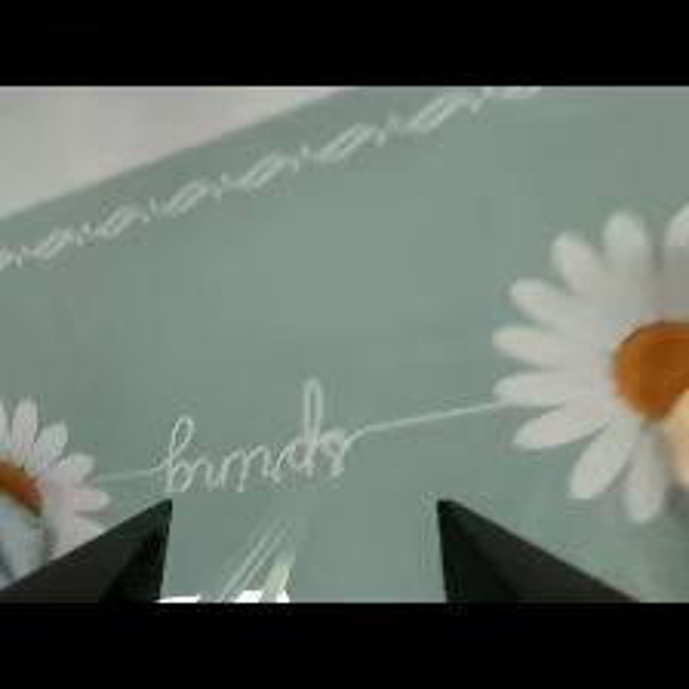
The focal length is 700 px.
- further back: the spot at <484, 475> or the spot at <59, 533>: the spot at <59, 533>
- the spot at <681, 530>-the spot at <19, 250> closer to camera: the spot at <681, 530>
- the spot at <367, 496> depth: 0.322 m
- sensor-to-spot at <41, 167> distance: 0.320 m
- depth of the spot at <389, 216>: 0.279 m
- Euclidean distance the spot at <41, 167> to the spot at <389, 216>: 0.161 m
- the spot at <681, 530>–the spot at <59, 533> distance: 0.303 m
